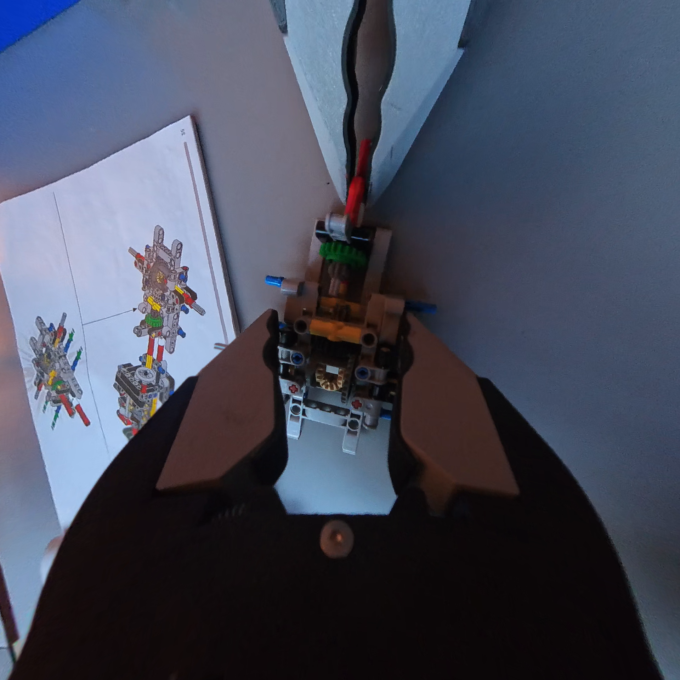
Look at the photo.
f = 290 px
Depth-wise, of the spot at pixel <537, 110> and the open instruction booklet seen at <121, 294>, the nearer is the spot at pixel <537, 110>.
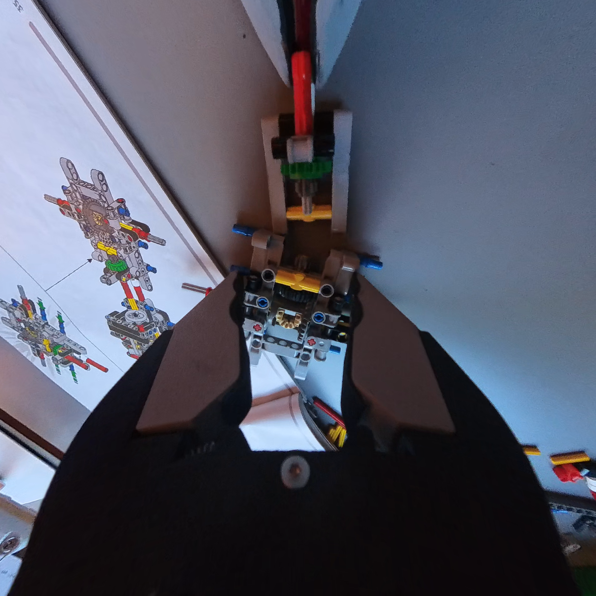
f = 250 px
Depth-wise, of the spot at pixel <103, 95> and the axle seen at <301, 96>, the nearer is the axle seen at <301, 96>.
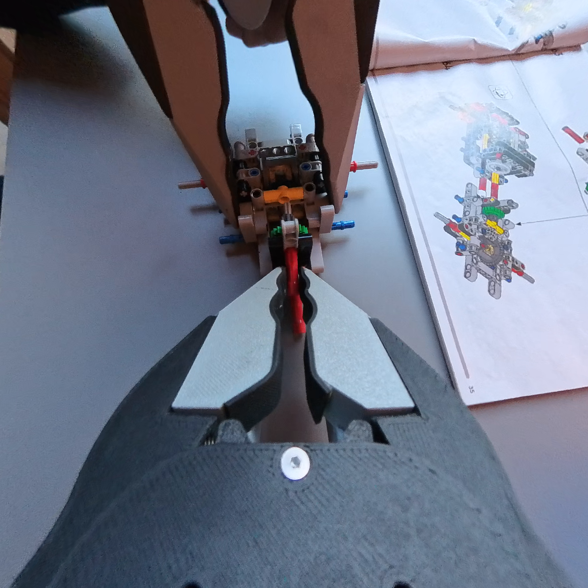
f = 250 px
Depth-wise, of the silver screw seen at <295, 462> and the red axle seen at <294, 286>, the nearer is the silver screw.
